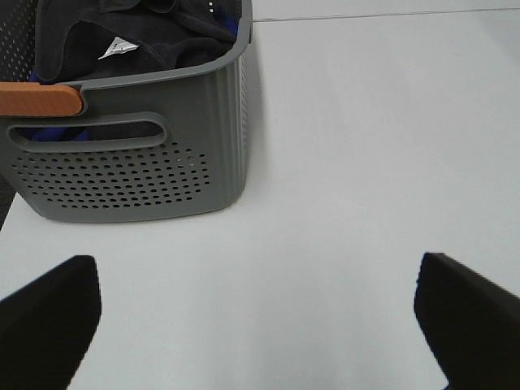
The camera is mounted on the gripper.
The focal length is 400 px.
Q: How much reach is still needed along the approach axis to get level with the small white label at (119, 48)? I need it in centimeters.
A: 33 cm
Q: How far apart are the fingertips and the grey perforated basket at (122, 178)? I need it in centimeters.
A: 28 cm
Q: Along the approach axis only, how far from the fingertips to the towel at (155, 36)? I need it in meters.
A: 0.40 m
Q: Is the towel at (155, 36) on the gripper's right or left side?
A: left
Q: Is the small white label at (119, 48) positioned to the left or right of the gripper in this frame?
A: left
